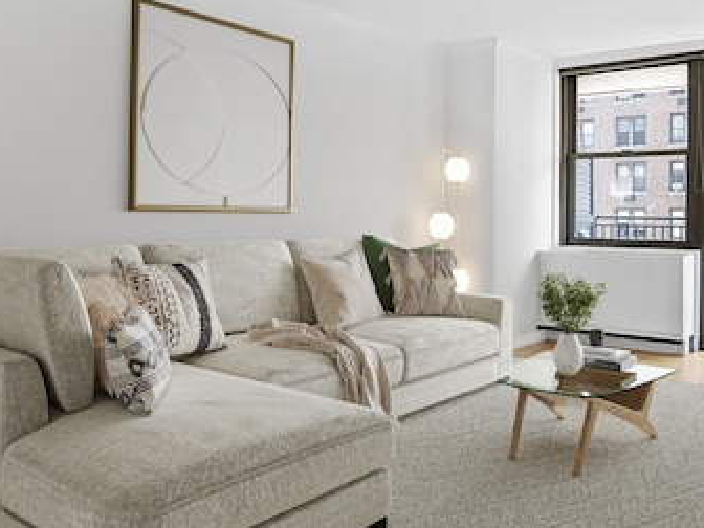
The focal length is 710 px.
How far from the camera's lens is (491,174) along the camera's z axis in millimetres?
5282

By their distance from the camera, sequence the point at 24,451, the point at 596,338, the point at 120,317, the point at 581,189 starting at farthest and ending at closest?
the point at 581,189
the point at 596,338
the point at 120,317
the point at 24,451

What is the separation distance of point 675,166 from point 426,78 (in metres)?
2.11

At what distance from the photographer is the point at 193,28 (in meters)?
3.88

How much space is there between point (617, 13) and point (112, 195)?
3243mm

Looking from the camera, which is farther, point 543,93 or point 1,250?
point 543,93

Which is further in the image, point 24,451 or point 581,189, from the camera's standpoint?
point 581,189

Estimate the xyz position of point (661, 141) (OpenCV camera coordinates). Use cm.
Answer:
(250, -99, 543)

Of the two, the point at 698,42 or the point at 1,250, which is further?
the point at 698,42

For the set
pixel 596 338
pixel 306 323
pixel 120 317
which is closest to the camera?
pixel 120 317

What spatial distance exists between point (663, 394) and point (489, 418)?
1133 millimetres

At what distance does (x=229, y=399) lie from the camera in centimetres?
247

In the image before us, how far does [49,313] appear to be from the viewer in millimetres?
2365

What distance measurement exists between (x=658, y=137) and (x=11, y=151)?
177 inches

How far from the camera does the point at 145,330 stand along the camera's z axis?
97.9 inches

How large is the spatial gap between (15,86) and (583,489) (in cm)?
294

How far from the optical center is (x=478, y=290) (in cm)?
543

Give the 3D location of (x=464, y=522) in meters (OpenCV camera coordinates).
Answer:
(0.40, 0.89, 2.52)

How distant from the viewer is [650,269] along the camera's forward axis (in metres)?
5.21

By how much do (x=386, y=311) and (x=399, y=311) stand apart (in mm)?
150

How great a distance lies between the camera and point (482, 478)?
9.51ft

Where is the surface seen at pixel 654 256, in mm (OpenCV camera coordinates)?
(2320, -50, 5198)

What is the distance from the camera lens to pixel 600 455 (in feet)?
10.1
